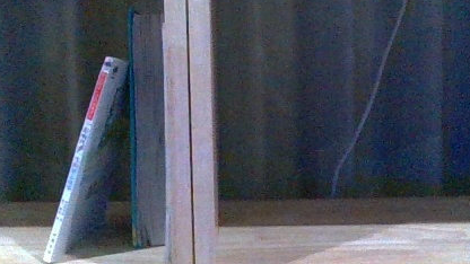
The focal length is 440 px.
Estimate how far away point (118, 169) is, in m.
0.491
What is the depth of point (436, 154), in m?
0.837
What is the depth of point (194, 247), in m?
0.381
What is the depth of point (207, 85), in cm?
36.3
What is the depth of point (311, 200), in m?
0.762
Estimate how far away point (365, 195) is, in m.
0.737
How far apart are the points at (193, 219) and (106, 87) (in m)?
0.150
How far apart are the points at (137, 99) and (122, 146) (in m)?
0.058
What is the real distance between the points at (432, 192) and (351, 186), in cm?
12.9
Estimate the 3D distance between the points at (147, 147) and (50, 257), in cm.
14.6
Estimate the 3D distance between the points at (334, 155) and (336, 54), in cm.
22.9
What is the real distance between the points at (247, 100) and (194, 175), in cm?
38.1
